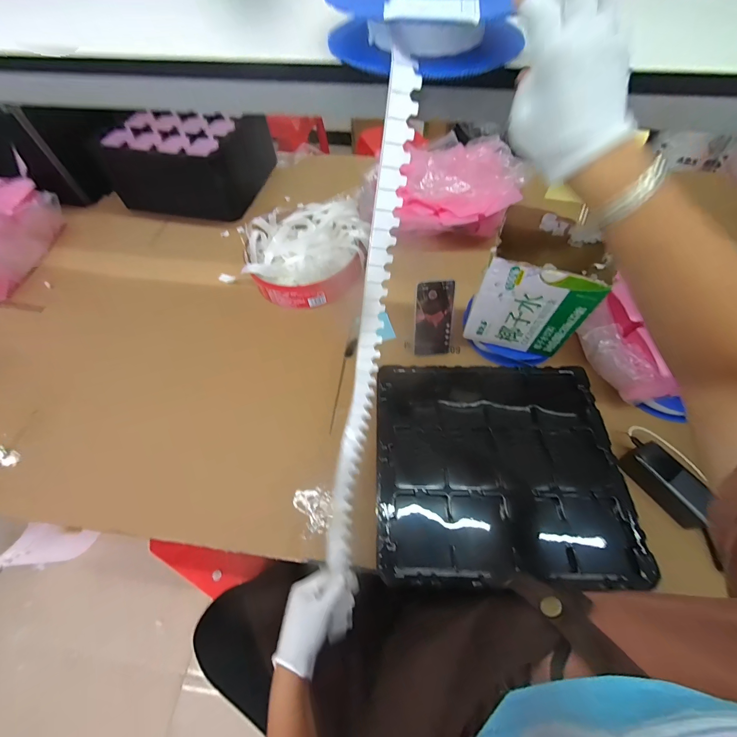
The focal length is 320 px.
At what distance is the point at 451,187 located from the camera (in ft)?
2.745

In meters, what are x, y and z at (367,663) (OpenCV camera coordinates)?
(-0.001, 0.437, 0.475)

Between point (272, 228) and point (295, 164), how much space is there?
16.64 inches

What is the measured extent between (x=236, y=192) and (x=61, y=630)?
1.548m

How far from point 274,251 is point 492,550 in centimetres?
75.5

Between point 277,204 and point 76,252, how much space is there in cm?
57.6

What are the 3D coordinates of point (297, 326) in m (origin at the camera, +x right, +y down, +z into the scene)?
(-0.176, -0.106, 0.799)

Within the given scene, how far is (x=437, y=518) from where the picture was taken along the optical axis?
1.545 feet

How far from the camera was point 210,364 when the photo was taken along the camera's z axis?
0.719 meters

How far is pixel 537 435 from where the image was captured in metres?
0.532

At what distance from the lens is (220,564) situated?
0.749 meters

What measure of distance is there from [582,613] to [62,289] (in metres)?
1.183

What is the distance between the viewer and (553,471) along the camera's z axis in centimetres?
50.8

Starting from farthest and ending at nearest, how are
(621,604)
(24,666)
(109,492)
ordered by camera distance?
(24,666), (109,492), (621,604)

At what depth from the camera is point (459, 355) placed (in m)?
0.710

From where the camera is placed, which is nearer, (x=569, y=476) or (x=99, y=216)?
(x=569, y=476)

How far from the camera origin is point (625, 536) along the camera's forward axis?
1.492 feet

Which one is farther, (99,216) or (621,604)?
(99,216)

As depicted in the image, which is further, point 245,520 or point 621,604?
point 245,520

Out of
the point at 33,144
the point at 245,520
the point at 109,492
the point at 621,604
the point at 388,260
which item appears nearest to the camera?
the point at 621,604

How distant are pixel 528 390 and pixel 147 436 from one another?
2.394 feet

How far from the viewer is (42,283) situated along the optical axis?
82.2 centimetres

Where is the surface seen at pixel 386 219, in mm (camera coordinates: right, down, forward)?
(20, -165, 356)
